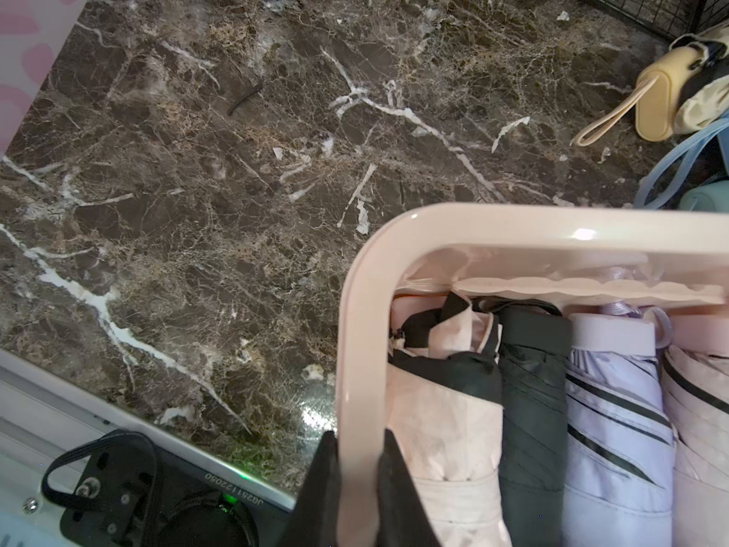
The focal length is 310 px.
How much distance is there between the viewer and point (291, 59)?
249 millimetres

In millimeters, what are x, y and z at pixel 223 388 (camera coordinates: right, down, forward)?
(-105, 80, 226)

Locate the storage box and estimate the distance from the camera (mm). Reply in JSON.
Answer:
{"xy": [547, 231], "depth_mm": 93}

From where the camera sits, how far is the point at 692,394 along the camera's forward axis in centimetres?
17.1

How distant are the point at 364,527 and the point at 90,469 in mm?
235

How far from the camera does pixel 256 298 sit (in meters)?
0.23

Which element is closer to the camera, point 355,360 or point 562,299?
point 355,360

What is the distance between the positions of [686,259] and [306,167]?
21.9 cm

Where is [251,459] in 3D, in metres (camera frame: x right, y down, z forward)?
(-0.083, 0.127, 0.222)

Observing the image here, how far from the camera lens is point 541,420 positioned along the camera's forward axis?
16.7 centimetres

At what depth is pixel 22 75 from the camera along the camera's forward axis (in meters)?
0.24

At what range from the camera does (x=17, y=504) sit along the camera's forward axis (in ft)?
0.69

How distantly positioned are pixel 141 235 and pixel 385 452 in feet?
0.80

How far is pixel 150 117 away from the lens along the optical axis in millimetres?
241

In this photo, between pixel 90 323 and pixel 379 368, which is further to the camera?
pixel 90 323

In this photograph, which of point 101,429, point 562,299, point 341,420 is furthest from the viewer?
point 101,429

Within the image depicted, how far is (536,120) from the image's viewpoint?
25.1 centimetres

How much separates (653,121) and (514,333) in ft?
0.66
